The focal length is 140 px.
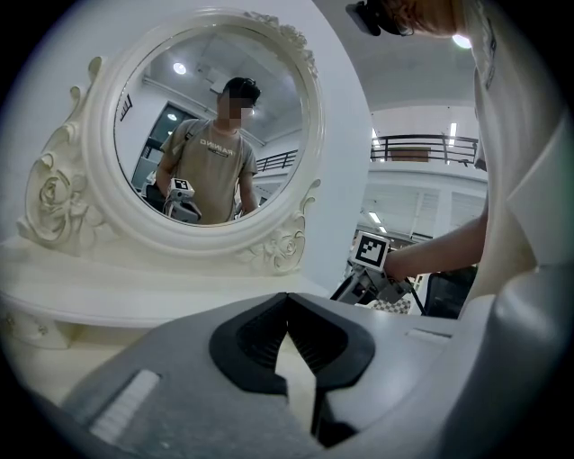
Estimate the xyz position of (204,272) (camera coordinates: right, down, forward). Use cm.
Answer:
(-16.9, 8.9, 24.9)

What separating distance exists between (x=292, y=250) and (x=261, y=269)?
103mm

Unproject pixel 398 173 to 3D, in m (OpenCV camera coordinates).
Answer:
(2.191, -1.102, 2.112)

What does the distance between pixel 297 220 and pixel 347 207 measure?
42.5 centimetres

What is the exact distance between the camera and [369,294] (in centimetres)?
25.7

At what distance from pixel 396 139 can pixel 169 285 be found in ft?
13.88

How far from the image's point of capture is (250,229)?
288 mm

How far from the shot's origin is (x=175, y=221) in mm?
201

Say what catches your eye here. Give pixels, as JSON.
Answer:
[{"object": "oval mirror", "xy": [206, 125]}]

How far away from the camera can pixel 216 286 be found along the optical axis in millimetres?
241

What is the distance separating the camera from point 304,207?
406 millimetres

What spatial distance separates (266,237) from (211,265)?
144 mm

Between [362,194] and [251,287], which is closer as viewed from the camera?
[251,287]

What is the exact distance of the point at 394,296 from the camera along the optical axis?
227mm

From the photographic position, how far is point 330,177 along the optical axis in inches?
19.55

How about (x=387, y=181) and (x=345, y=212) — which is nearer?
(x=345, y=212)

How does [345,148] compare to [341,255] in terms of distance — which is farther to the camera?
[341,255]

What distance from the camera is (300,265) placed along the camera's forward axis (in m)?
0.47
